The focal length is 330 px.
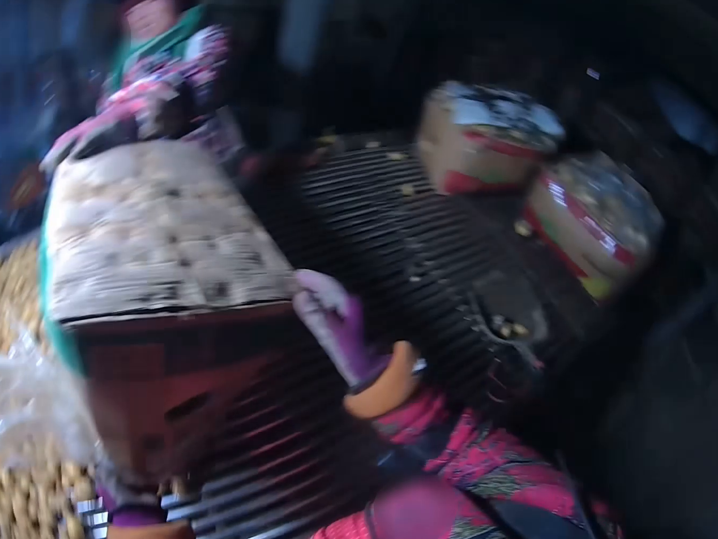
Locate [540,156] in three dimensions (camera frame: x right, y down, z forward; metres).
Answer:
(0.543, -0.344, 0.840)

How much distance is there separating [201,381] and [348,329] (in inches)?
6.35

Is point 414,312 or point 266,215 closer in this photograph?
point 414,312

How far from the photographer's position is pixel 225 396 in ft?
1.120

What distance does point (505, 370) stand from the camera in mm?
667

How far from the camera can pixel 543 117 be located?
887 millimetres

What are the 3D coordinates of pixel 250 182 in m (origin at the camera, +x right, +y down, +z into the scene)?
(-0.326, -0.261, 0.930)

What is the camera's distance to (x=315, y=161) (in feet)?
3.343

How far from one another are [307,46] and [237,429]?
1.024m

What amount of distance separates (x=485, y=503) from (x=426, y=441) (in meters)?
0.138

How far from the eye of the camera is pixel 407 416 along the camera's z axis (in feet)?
1.073

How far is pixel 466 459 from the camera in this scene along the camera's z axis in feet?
0.948

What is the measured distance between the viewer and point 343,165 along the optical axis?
1.033 m

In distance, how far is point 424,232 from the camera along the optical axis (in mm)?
932

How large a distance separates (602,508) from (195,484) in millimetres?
581

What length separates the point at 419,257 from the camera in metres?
0.864

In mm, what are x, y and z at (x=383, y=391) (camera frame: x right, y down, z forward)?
(25, 125, 320)

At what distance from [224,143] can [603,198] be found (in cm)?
110.8

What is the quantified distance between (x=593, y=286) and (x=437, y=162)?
2.091 feet
